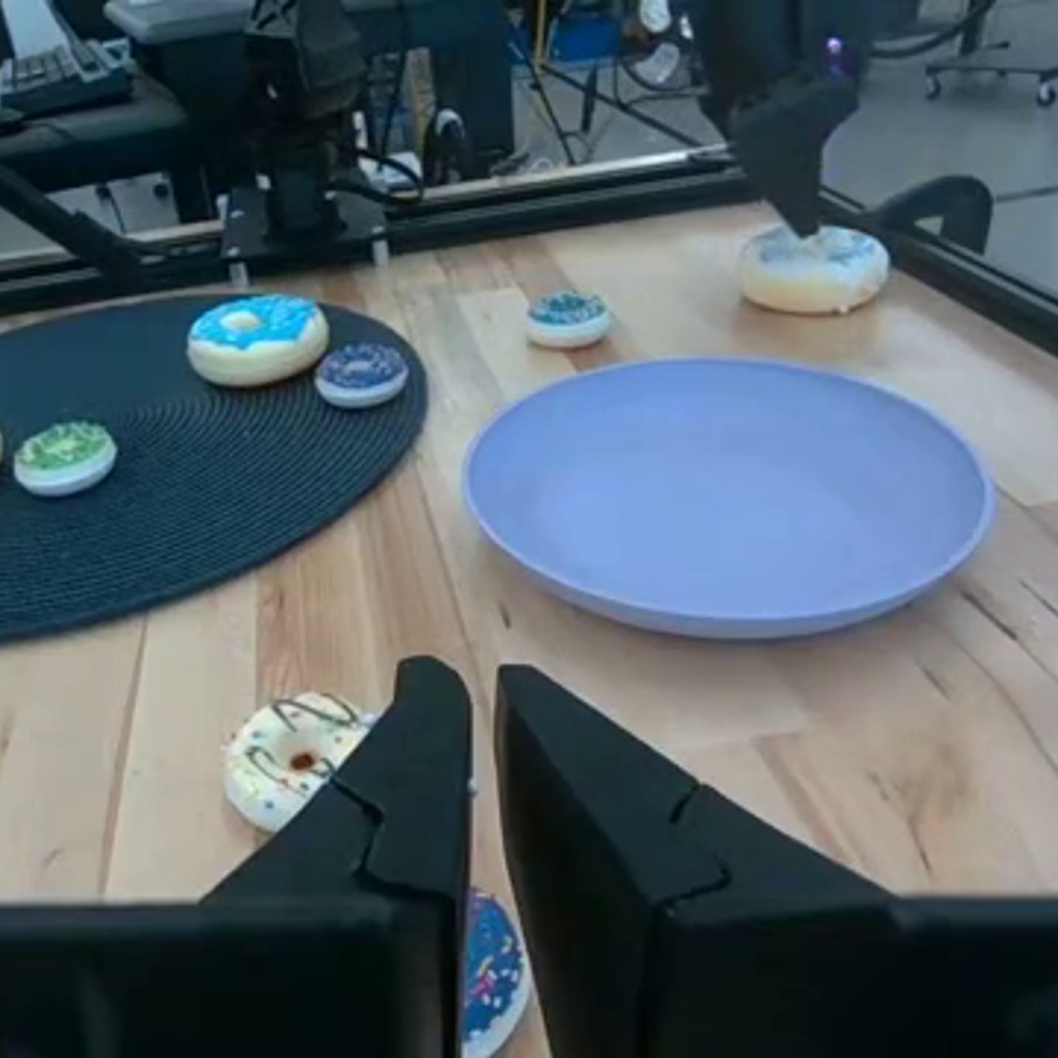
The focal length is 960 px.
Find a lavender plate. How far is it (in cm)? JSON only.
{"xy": [727, 498], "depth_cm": 39.3}
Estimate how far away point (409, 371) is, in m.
0.536
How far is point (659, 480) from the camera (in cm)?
40.9
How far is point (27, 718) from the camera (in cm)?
33.6
